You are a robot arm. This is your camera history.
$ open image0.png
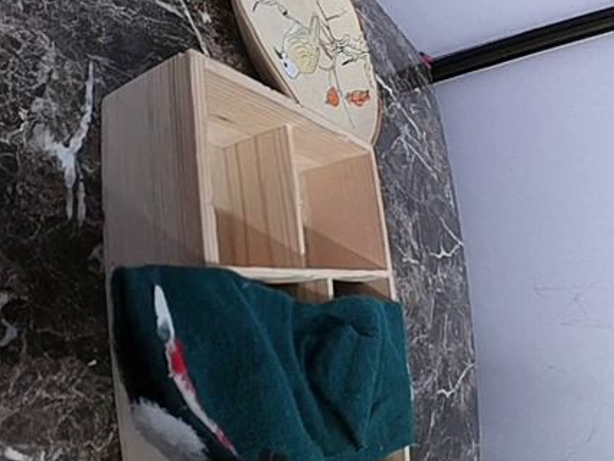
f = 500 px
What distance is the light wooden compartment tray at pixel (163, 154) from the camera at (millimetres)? The light wooden compartment tray at pixel (163, 154) sits about 165 mm away.
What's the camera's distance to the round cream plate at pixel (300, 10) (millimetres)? 355 mm.
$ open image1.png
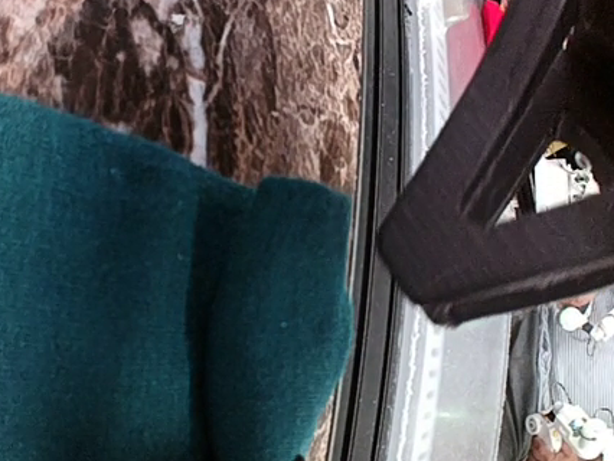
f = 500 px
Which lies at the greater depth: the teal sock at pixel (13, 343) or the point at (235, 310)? The point at (235, 310) is the farther one.
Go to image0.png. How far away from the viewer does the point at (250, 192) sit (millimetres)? I'd estimate 242 mm.
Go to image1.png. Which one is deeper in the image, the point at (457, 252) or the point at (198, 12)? The point at (198, 12), by depth.
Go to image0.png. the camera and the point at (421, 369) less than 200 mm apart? No
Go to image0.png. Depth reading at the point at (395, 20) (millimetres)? Approximately 694 mm.
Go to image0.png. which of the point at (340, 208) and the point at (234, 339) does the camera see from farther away The point at (340, 208), by depth.
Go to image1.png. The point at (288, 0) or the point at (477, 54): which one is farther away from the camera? I'd go with the point at (477, 54).
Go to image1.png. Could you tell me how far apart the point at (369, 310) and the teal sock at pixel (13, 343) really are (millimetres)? It comes to 137 mm.
